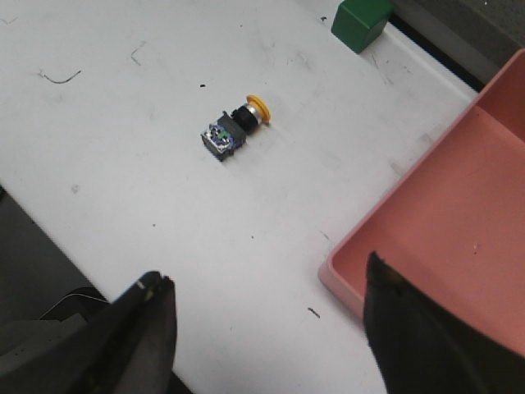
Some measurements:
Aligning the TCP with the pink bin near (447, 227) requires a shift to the right.
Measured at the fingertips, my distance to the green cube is forty-three centimetres.
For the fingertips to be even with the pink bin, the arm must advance thirty-one centimetres.
